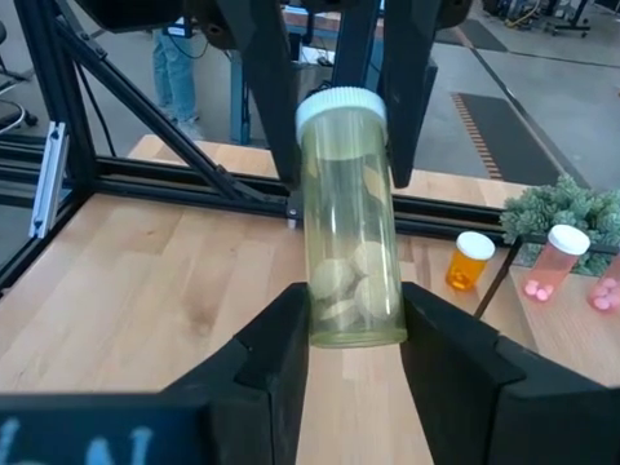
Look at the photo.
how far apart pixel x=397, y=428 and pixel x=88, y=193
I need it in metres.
Approx. 0.522 metres.

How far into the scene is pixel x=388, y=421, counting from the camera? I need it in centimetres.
Approx. 39.2 centimetres.

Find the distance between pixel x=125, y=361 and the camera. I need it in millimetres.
Approx. 417 millimetres.

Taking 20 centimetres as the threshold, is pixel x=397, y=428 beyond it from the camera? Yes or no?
Yes.

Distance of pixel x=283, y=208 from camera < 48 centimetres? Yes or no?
No.

